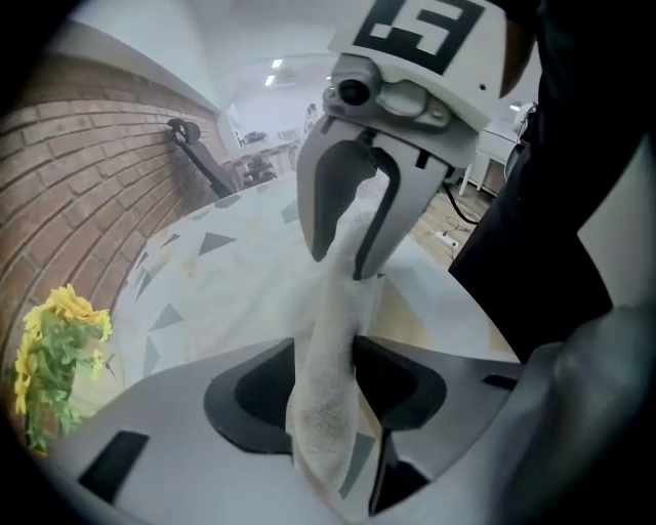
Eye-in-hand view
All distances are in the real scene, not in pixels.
Distance of the point at column 429, row 174 relative to the point at column 281, row 333?
About 6.7 in
Find how much deeper the point at column 296, row 349 is than the point at column 371, row 255 in this image.
About 1.0 in
Estimate the camera's range to the point at column 281, row 333.
About 5.5 in
Quick one: depth of the point at column 445, row 165?
About 2.6 in
